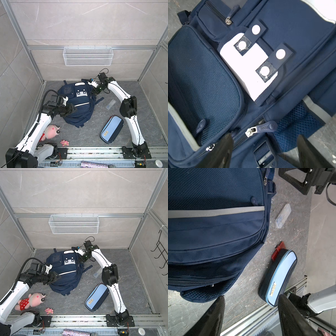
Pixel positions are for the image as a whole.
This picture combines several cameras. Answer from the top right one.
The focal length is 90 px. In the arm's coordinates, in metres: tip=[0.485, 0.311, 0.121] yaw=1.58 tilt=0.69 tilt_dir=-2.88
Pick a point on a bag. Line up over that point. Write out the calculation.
Bag: at (303, 48)
Spot straight below the gripper: (269, 128)
Offset right in the picture ≈ 0.051 m
Offset up in the picture ≈ 0.103 m
Picture right, in the arm's axes = (cos(yaw), sin(yaw)) = (cos(1.58), sin(1.58)) = (-0.009, 1.000)
Picture up, in the arm's axes = (-sin(yaw), cos(yaw)) = (-1.000, -0.009)
Move = offset right × picture right + offset up × picture up = 0.051 × (-0.009, 1.000) + 0.103 × (-1.000, -0.009) = (-0.103, 0.050) m
Goal = tip + move = (0.485, 0.311) + (-0.103, 0.050) = (0.382, 0.361) m
Length of the move = √((-0.103)² + 0.050²) = 0.114 m
Lined up before moving (within 0.02 m)? 0.114 ≥ 0.02, so no
